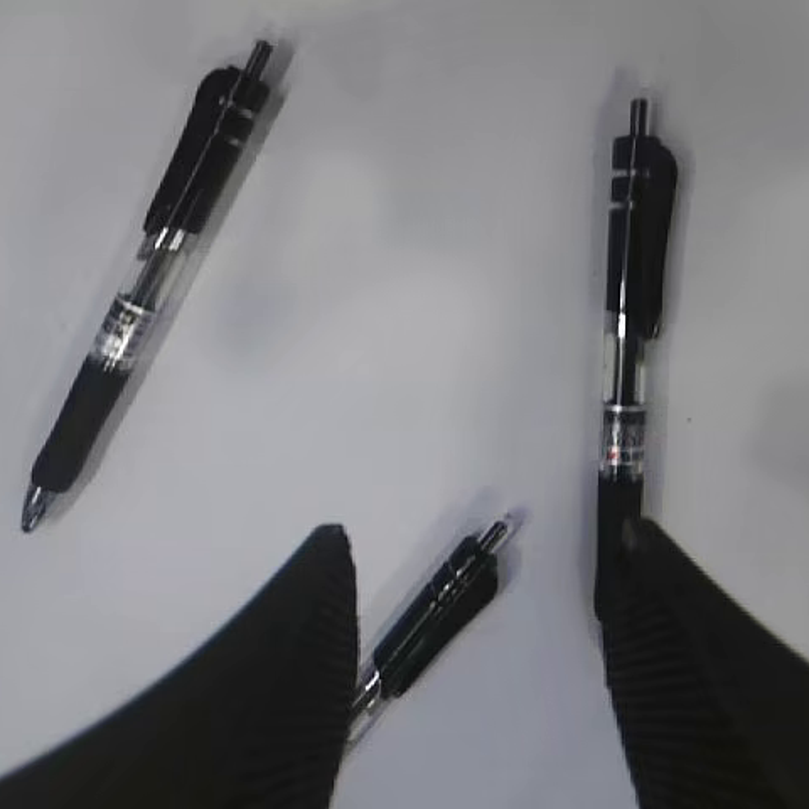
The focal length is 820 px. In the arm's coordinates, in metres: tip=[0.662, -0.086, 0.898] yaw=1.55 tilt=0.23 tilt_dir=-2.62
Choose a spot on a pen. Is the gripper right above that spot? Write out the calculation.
Pen: pixel (231, 96)
Where the gripper would land: (514, 380)
Gap right in the picture: about -0.071 m
Gap up in the picture: about 0.073 m
Picture right, in the arm's axes = (cos(yaw), sin(yaw)) = (cos(1.55), sin(1.55)) = (0.021, 1.000)
Picture up, in the arm's axes = (-sin(yaw), cos(yaw)) = (-1.000, 0.021)
Move = gap right * picture right + gap up * picture up = -0.071 * (0.021, 1.000) + 0.073 * (-1.000, 0.021) = (-0.074, -0.069) m
Target = tip + move = (0.662, -0.086) + (-0.074, -0.069) = (0.588, -0.155) m
Distance to move = sqrt((-0.074)^2 + (-0.069)^2) = 0.101 m
Lined up (within 0.02 m)? 0.101 >= 0.02, so no
